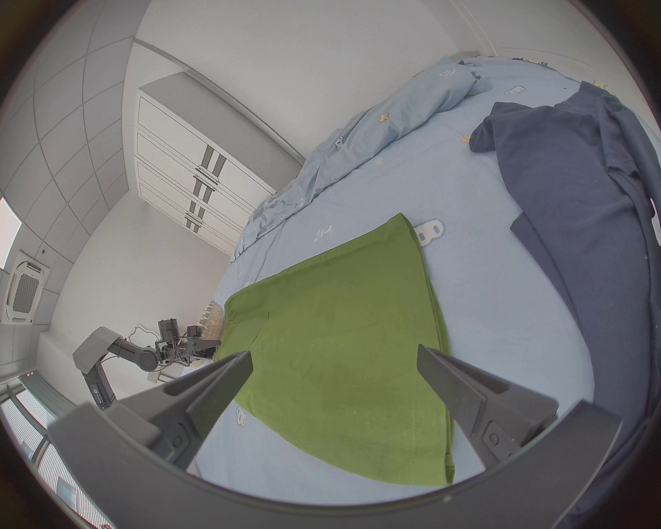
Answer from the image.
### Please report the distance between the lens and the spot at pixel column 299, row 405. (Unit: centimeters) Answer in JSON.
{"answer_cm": 16.1}

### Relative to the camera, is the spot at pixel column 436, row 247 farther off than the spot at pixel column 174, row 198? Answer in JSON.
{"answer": false}

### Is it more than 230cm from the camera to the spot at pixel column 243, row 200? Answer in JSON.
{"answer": false}

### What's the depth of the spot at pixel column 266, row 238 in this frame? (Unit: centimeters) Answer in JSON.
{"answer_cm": 78.0}

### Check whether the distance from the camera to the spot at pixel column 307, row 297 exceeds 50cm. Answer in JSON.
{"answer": false}

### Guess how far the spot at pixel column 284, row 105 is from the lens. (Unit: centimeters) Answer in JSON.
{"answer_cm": 111.9}

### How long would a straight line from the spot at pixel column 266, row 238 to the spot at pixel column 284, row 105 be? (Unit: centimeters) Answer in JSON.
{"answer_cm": 122.4}

